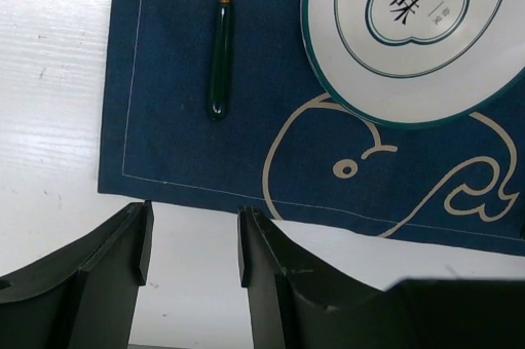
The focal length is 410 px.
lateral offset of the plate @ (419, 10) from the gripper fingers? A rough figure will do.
Right 15 cm.

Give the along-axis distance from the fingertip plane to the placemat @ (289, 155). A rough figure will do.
13 cm.

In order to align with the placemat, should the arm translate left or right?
Right.

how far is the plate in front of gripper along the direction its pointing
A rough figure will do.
18 cm.

